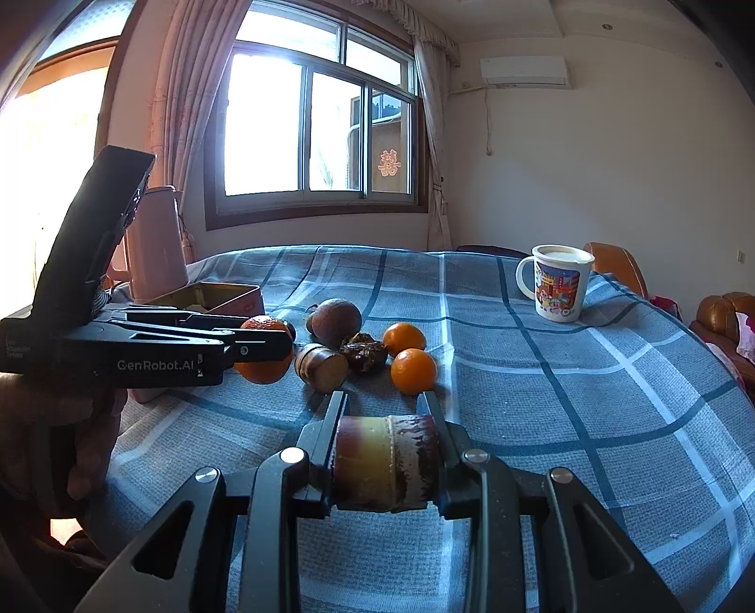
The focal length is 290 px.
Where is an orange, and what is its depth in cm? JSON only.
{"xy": [413, 369], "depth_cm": 21.4}
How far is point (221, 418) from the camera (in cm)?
18.5
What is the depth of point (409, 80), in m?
1.88
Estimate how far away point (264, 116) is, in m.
1.17
